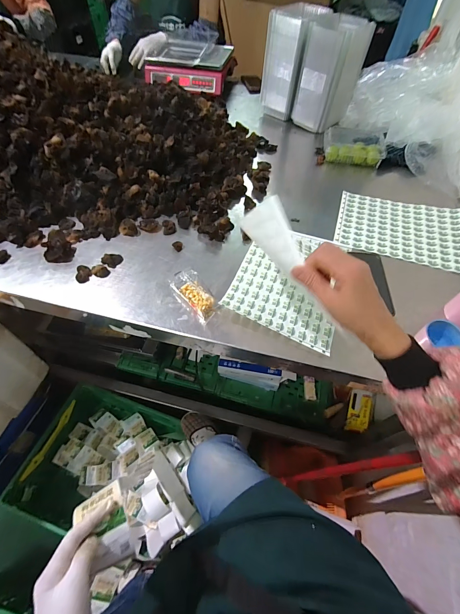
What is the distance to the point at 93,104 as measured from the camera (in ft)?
2.30

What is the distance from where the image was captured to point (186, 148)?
29.47 inches

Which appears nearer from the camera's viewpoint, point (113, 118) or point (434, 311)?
point (434, 311)

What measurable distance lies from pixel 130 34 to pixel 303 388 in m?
1.65

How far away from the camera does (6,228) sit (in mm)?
600

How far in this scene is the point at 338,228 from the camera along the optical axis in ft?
2.21

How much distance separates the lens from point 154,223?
2.158 ft

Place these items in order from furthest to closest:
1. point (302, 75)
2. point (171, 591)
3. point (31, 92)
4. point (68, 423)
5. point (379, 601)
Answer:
point (68, 423)
point (302, 75)
point (31, 92)
point (171, 591)
point (379, 601)

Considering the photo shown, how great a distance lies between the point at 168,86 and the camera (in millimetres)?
818

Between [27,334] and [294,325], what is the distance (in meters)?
1.00

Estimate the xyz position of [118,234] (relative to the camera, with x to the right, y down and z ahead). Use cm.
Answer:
(-24.9, -16.4, 64.5)

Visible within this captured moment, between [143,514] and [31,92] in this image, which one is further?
[143,514]

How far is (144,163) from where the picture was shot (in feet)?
2.32

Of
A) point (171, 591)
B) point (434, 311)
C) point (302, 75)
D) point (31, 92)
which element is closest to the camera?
point (171, 591)

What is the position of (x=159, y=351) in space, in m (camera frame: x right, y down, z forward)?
(-0.255, 0.160, 1.045)

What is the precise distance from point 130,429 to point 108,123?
0.96 meters

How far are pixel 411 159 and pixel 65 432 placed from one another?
1425 millimetres

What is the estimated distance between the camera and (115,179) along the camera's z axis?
0.68 m

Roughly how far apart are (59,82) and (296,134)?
0.71 m

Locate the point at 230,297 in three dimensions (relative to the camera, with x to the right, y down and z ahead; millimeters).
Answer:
(1, -18, 542)

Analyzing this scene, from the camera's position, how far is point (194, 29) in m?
1.20

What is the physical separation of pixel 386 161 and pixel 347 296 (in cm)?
74.5

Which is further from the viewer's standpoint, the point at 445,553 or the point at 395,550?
the point at 395,550
